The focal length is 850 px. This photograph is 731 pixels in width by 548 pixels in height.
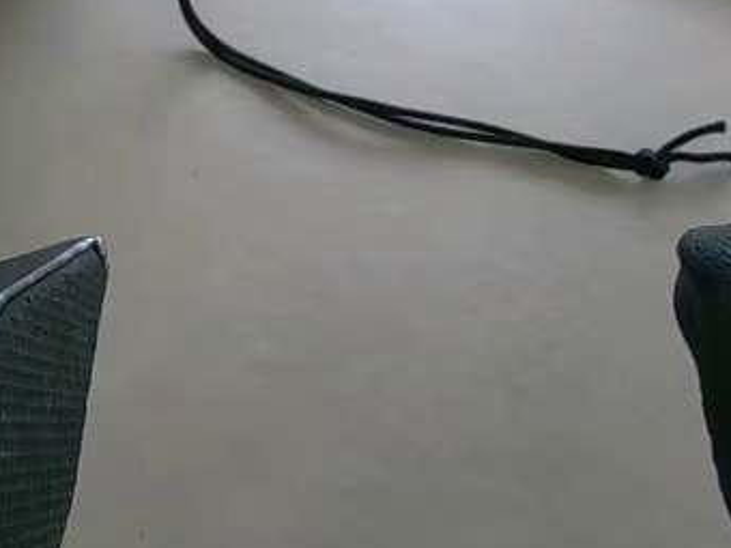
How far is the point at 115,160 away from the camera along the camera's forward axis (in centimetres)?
18.9

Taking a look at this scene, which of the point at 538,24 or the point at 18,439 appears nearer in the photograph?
the point at 18,439

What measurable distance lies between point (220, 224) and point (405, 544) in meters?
0.078

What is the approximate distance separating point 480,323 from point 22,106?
11.7 cm

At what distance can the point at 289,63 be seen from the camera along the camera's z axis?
217 mm

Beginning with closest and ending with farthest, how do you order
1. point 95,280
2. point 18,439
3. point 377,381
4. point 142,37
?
1. point 18,439
2. point 95,280
3. point 377,381
4. point 142,37

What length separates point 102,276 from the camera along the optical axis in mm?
100

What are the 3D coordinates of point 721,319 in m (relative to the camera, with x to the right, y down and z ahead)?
(0.036, 0.004, 0.088)

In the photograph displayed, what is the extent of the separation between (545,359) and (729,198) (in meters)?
0.076

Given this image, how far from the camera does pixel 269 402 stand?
156 mm

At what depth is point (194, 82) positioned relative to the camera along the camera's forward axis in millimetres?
208

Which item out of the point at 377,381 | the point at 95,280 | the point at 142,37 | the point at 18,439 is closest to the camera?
the point at 18,439

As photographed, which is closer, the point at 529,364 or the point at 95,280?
the point at 95,280

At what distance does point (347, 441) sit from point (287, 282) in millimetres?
38

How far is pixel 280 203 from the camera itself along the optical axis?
0.619ft

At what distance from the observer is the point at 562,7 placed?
25.2 centimetres

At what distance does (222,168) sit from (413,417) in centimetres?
7.3

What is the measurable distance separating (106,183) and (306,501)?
0.277 ft

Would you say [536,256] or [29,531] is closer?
[29,531]

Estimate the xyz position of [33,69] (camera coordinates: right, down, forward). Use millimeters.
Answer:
(-82, -51, 202)

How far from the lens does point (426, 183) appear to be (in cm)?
19.9

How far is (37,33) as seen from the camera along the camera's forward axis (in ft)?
0.689

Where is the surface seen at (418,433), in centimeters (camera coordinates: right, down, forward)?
(0.9, 2.8, 15.6)
